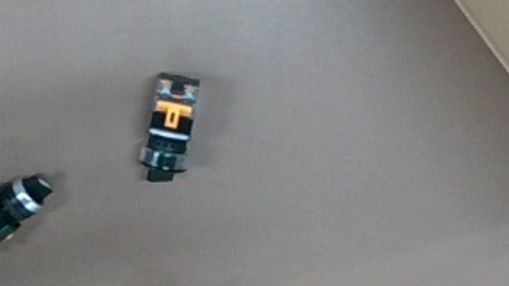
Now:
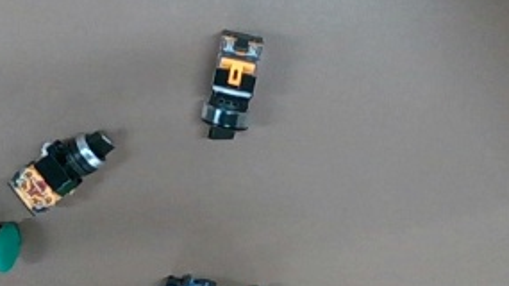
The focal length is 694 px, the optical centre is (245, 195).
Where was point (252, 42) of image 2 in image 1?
[188, 84]
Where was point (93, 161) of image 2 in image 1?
[31, 206]
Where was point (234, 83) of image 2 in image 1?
[172, 125]
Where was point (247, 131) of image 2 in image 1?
[186, 172]
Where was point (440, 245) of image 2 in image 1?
[381, 282]
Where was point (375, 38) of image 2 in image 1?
[311, 79]
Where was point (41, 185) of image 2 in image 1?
out of view
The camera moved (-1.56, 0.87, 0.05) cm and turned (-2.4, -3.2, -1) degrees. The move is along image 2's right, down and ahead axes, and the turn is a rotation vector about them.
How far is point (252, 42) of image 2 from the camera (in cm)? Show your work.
In image 1: (188, 84)
Lens distortion: small
With the camera's turn undone = (188, 84) rotated by (2.4, 3.2, 1) degrees = (229, 54)
Disparity in x = 229 - 252 = -23 px
Pixels from centre = 229 - 245 = -16 px
Depth = (focal length × move right - pixels from centre × move ahead) / disparity = (694 × (-1.56) - (-16) × 0.05) / (-23) = (-1082.64 - (-0.8)) / (-23) = -1081.84 / (-23) = 47.0 cm
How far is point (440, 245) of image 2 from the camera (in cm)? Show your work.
In image 1: (381, 282)
Lens distortion: small
With the camera's turn undone = (381, 282) rotated by (2.4, 3.2, 1) degrees = (420, 256)
Disparity in x = 420 - 440 = -20 px
Pixels from centre = 420 - 245 = 175 px
Depth = (focal length × move right - pixels from centre × move ahead) / disparity = (694 × (-1.56) - 175 × 0.05) / (-20) = (-1082.64 - 8.75) / (-20) = -1091.39 / (-20) = 54.6 cm
